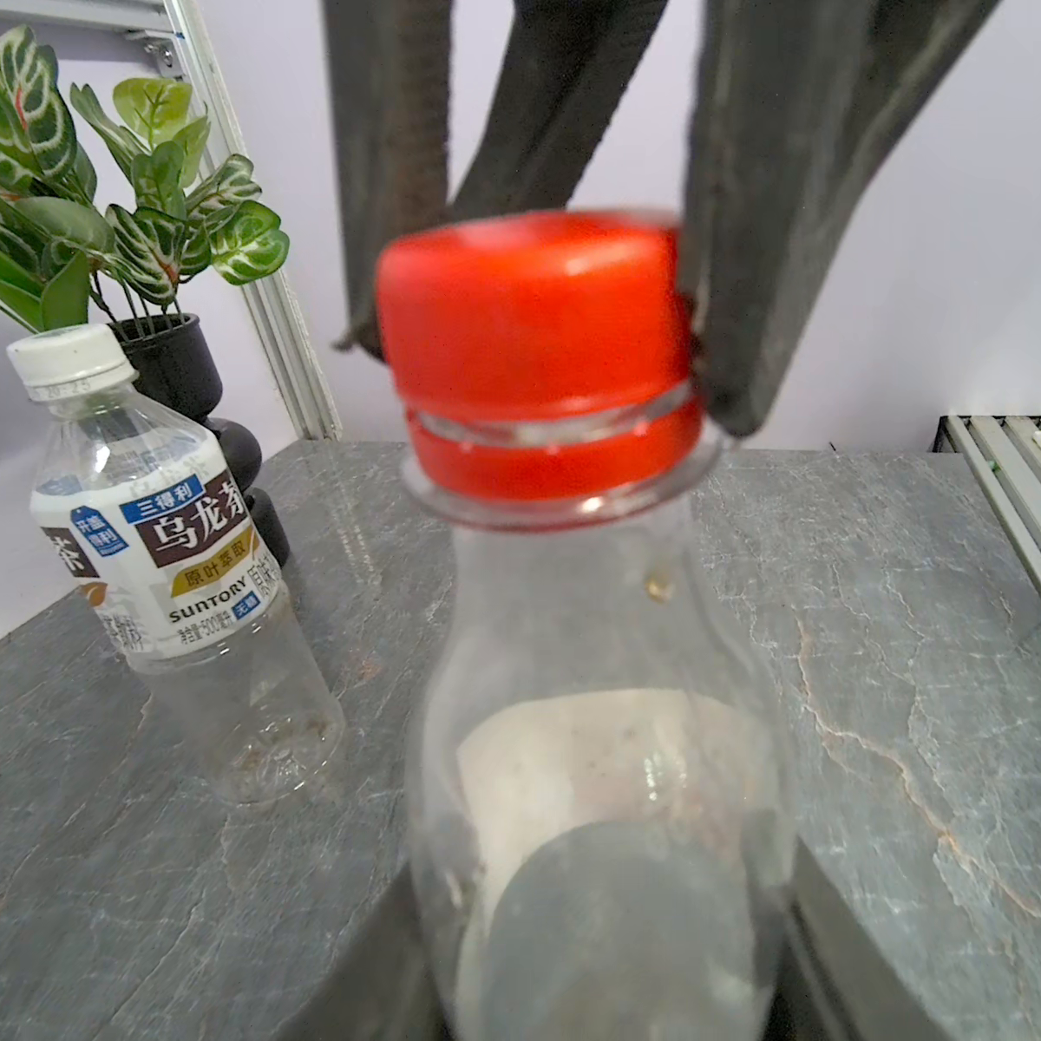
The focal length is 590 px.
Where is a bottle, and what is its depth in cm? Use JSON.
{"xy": [140, 511], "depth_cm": 20.8}
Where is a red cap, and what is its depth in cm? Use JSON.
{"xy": [533, 312], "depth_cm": 5.1}
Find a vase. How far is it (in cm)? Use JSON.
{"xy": [164, 341], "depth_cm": 36.6}
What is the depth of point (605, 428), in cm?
5.6
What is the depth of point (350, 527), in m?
0.508
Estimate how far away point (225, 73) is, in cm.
57.2
